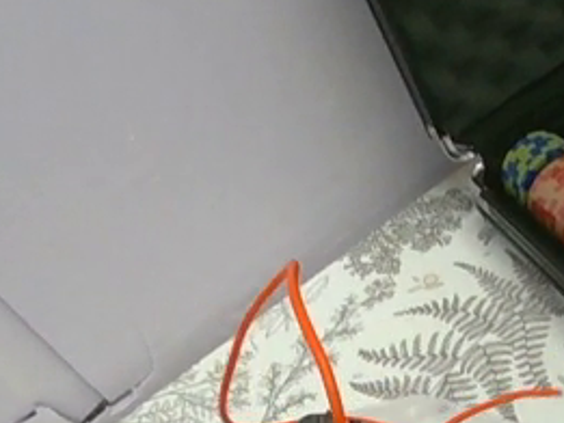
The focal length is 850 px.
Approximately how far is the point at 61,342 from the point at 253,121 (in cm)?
15.6

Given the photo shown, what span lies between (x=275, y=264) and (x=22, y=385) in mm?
155

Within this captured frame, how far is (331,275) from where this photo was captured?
492 mm

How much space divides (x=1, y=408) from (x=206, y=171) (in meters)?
0.171

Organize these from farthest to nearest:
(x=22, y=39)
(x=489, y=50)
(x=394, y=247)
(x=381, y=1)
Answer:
1. (x=394, y=247)
2. (x=489, y=50)
3. (x=381, y=1)
4. (x=22, y=39)

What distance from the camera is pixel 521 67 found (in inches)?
17.92

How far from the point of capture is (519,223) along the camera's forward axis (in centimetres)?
41.4

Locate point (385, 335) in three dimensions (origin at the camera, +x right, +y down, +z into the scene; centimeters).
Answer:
(5.5, 6.6, 44.4)

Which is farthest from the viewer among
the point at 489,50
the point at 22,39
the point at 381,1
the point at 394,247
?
the point at 394,247

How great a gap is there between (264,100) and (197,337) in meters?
0.142

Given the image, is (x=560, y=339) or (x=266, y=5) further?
(x=266, y=5)

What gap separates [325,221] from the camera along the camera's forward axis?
0.500m

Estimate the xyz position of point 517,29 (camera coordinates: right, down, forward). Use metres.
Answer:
(0.122, -0.093, 0.446)

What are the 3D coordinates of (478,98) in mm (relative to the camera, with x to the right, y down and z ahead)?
(104, -59, 453)

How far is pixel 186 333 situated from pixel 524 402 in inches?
7.94

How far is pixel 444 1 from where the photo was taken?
42.8cm

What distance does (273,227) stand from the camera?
487 millimetres

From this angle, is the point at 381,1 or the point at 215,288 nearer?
the point at 381,1

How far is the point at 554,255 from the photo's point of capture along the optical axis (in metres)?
0.394

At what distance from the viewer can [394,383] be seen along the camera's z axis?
0.420 meters

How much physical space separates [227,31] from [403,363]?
7.28 inches

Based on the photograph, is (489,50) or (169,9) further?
(489,50)

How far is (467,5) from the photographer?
433 millimetres
